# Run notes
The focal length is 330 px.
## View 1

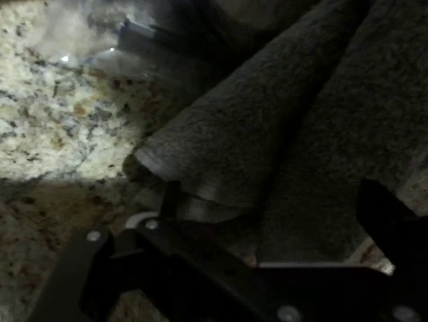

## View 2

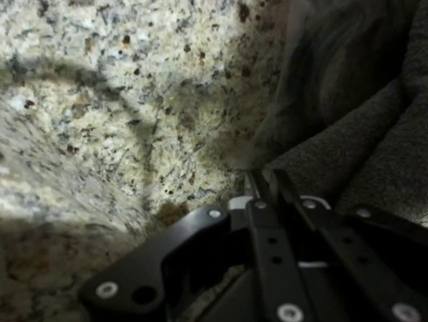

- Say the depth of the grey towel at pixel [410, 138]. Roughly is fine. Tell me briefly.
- That's 0.25 metres.
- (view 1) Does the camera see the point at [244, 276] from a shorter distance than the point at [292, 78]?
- yes
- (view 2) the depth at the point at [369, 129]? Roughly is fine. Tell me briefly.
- 0.26 metres from the camera.
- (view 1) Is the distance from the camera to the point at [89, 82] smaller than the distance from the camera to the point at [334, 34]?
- no
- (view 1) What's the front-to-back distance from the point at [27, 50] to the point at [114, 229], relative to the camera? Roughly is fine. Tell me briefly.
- The point at [114, 229] sits 0.06 metres further back.
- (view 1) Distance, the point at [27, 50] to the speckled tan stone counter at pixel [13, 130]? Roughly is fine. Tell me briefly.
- My estimate is 0.04 metres.
